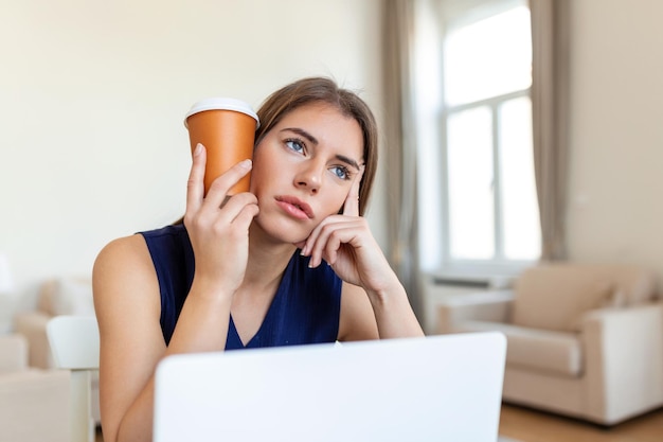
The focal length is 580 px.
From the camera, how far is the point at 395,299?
40.6 inches

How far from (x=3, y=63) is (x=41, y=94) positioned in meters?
0.30

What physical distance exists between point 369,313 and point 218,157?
20.3 inches

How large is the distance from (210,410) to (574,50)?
4652 millimetres

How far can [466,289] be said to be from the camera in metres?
5.29

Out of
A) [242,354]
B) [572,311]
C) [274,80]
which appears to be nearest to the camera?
[242,354]

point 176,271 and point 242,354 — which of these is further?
point 176,271

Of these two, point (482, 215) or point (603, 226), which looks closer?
point (603, 226)

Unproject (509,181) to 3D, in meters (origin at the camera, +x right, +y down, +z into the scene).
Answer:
(1.57, -0.34, 5.12)

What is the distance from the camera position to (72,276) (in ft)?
13.8

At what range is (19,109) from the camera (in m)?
4.04

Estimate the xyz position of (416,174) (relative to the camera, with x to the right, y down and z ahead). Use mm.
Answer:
(837, -457, 5711)

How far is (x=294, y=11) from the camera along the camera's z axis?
18.2 feet

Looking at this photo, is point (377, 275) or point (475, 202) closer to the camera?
point (377, 275)

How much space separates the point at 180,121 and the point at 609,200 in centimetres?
337

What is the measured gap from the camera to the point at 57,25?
13.9 feet

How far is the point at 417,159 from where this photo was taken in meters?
5.70

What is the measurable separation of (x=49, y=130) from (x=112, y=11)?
1071 mm

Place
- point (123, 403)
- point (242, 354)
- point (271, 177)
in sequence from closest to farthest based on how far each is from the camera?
1. point (242, 354)
2. point (123, 403)
3. point (271, 177)

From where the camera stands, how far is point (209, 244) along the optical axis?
77cm

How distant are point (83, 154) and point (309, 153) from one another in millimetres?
3760

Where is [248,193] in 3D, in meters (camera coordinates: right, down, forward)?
(-0.12, -0.04, 0.82)

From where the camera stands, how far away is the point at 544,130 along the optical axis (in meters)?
4.45
